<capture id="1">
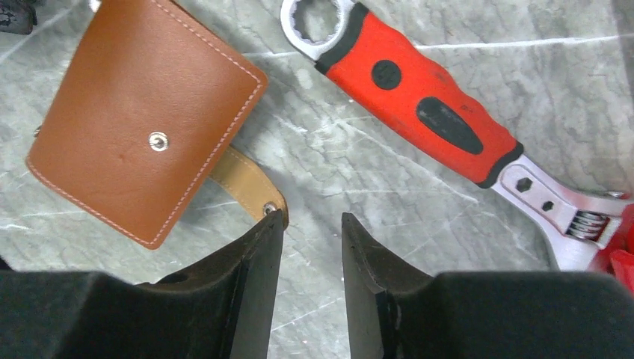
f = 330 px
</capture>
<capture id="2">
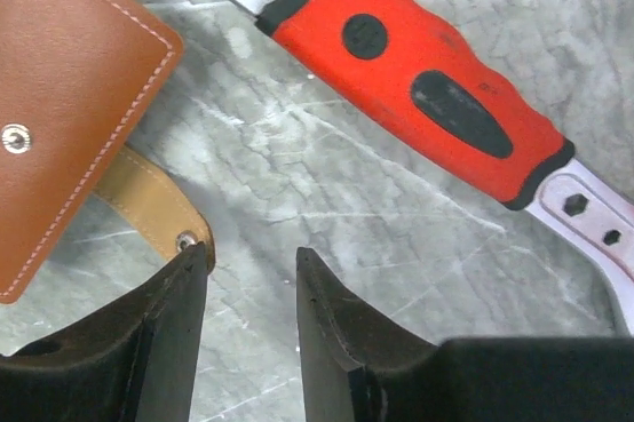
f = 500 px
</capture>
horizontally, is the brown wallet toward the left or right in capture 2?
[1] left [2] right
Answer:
[1] left
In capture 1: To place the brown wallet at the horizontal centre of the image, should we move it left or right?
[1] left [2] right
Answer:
[2] right
